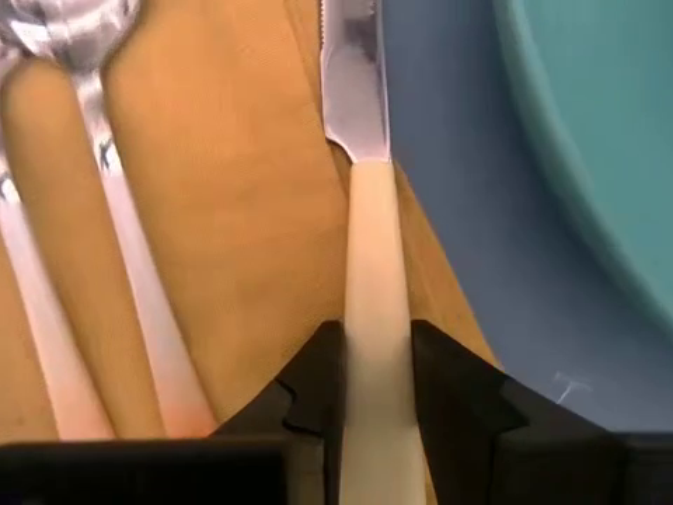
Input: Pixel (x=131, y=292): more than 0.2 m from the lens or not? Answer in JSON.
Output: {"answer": false}
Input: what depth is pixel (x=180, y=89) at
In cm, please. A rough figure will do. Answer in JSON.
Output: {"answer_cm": 11}
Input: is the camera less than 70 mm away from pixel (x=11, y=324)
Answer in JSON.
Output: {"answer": false}
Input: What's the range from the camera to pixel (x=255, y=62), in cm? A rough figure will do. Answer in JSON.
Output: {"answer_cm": 11}
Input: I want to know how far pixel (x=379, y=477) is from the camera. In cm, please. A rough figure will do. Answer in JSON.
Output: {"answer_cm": 9}
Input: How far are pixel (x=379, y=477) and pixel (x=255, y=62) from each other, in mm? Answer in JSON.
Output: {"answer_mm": 99}
